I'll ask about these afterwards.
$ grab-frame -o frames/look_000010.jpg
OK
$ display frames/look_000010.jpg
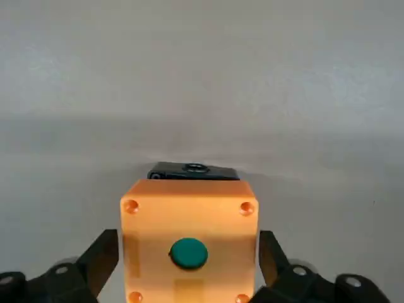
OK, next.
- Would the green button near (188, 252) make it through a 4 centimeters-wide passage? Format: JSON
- {"estimate": true}
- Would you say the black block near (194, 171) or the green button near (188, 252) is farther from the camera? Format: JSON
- {"estimate": "black block"}
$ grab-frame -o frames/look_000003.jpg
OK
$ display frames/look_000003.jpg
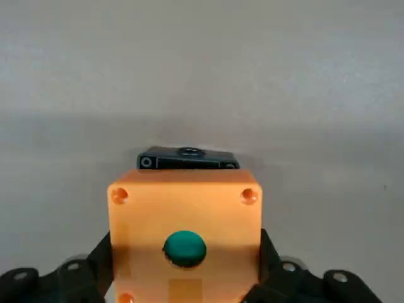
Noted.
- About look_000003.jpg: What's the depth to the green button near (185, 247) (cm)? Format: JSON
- {"estimate_cm": 12.5}
